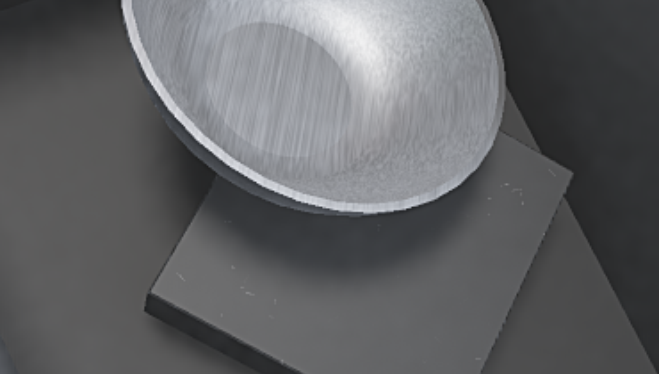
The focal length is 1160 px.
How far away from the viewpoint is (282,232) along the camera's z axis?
1.421 ft

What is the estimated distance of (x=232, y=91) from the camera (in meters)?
0.42

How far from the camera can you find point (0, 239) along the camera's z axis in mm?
467

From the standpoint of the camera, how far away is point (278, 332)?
42.4 centimetres

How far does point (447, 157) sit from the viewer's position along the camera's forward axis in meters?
0.41

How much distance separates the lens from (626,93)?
42.8 cm

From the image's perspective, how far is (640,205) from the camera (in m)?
0.45

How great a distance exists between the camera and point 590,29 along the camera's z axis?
432mm
